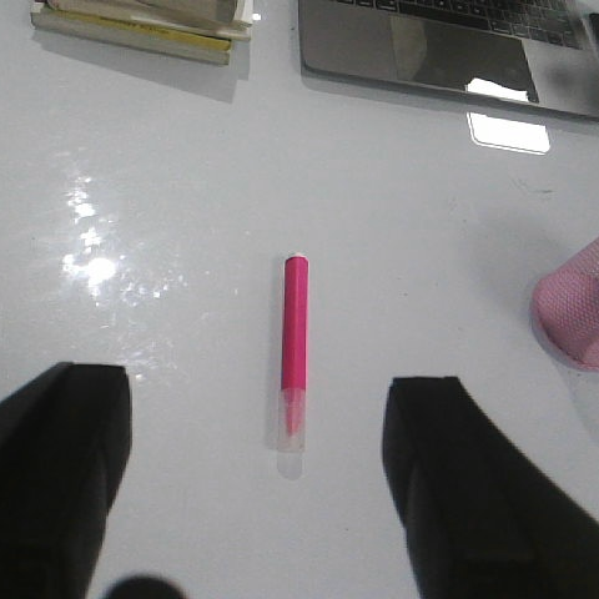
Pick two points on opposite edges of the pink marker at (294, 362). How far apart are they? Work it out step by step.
Real span ≈ 12.6 cm
Opposite edges: (291, 451), (298, 255)
Apparent span = √((298 − 291)² + (451 − 255)²) = 196 px
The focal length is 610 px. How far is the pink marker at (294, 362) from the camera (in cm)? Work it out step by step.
Distance from the camera = focal length × real span / apparent span = 610 × 12.6 / 196 = 39.2 cm
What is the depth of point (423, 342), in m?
0.415
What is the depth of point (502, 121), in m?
0.547
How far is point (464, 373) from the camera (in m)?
0.411
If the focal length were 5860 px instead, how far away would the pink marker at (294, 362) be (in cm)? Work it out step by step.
Distance from the camera = focal length × real span / apparent span = 5860 × 12.6 / 196 = 376.7 cm
